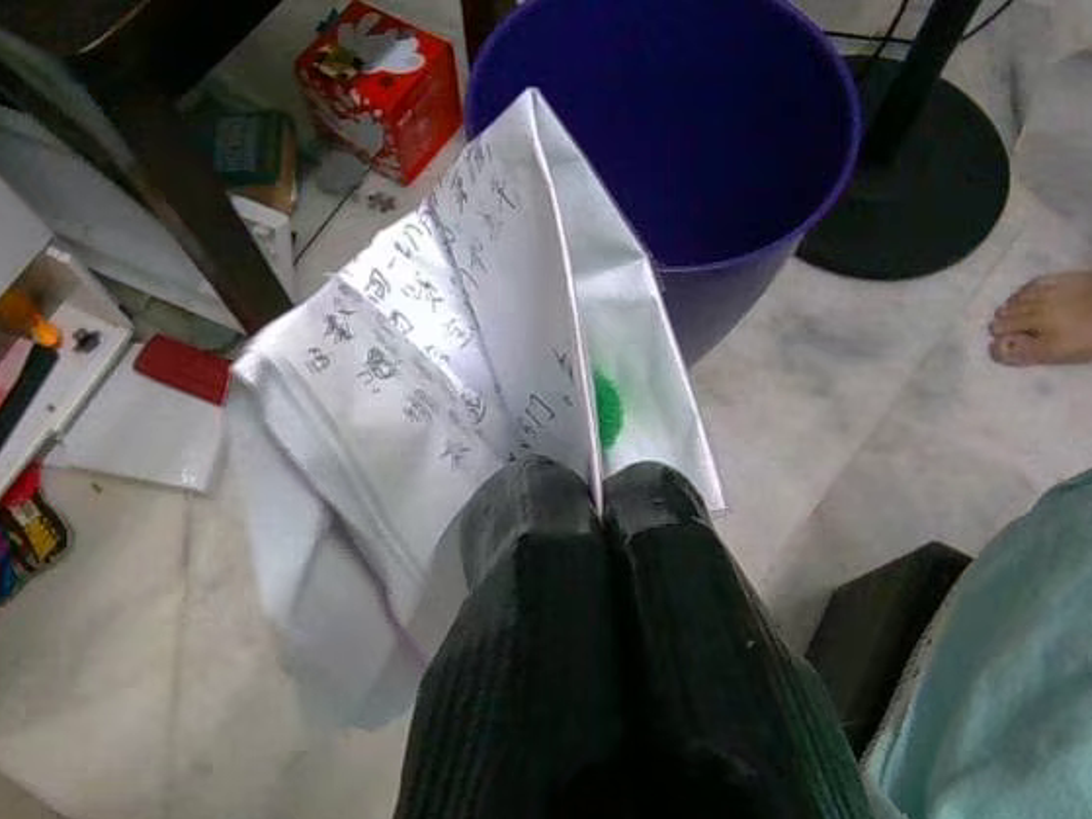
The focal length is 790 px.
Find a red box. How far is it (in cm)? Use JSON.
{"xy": [376, 77], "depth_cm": 82.3}
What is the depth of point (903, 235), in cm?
87.3
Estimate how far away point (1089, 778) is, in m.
0.288
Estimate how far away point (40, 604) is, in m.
0.745
